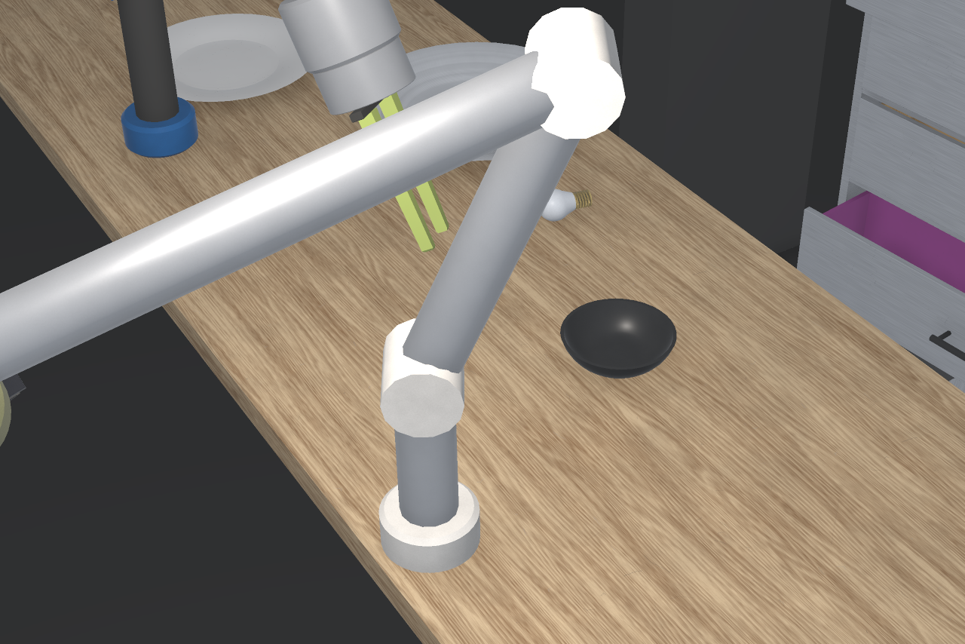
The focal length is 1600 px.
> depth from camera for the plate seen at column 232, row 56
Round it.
1.8 m
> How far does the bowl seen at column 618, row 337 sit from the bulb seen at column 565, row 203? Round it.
0.2 m
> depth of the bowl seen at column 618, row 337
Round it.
1.4 m
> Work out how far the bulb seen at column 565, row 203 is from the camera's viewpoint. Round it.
1.5 m
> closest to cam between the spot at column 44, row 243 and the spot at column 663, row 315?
The spot at column 663, row 315
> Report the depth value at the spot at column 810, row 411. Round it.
1.3 m
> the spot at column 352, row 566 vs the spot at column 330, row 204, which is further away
The spot at column 352, row 566
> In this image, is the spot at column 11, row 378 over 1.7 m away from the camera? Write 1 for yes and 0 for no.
0
